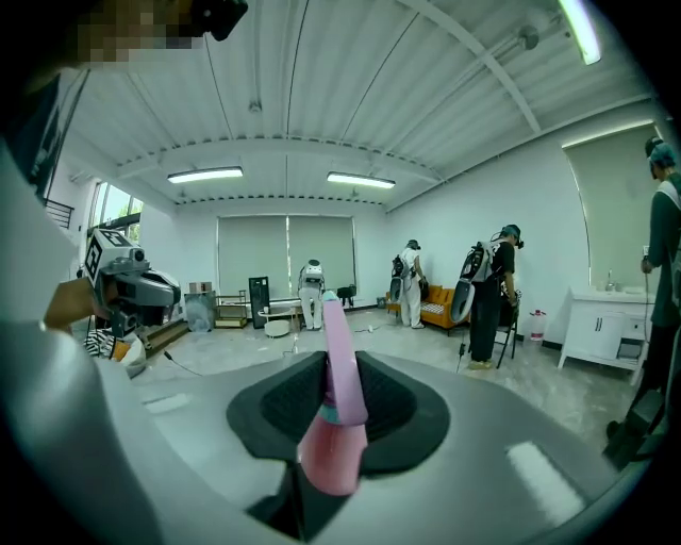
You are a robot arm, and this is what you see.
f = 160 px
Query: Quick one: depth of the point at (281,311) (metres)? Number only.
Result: 3.33
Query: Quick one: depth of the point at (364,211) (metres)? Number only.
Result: 4.40
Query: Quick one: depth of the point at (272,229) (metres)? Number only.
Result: 3.87
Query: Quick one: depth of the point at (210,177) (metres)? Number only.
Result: 1.79
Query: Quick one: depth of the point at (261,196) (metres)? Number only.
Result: 3.45
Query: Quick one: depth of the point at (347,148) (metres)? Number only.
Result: 2.05
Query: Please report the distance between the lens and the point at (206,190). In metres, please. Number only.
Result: 2.63
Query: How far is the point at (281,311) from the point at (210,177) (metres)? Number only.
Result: 2.80
